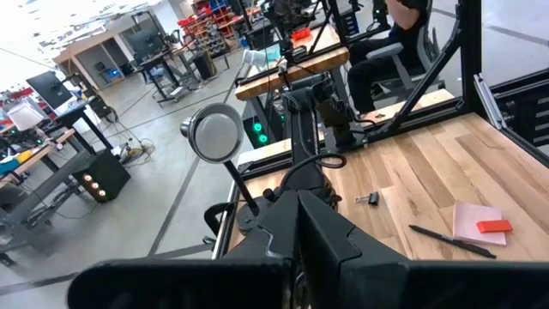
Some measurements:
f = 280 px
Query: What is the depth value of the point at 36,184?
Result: 10.3 ft
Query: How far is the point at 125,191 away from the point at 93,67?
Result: 11.1 ft
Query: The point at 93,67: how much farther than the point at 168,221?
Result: 9.2 ft
